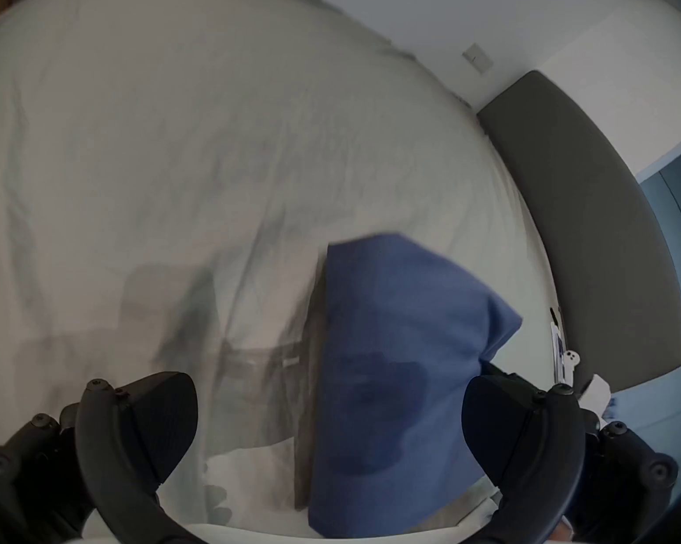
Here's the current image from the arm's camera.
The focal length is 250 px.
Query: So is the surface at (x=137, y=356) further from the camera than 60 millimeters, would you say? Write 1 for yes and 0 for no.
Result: 1
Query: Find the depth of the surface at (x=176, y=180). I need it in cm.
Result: About 13.4 centimeters.
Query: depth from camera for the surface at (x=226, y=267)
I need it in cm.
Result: About 13.7 centimeters.
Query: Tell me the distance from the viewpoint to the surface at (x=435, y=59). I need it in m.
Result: About 0.874 meters.
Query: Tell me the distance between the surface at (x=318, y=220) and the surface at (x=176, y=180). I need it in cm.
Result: About 10.8 centimeters.
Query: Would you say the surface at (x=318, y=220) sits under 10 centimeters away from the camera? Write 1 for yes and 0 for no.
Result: 0
